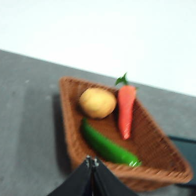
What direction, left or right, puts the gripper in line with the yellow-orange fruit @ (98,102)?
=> right
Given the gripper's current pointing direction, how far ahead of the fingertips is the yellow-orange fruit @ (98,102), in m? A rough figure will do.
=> 0.33 meters
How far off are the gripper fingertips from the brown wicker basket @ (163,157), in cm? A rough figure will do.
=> 29 centimeters
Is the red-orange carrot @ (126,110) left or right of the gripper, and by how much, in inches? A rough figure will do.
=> 3 inches right
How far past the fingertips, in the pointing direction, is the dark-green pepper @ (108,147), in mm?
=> 223 millimeters
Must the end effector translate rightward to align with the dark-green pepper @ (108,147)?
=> yes
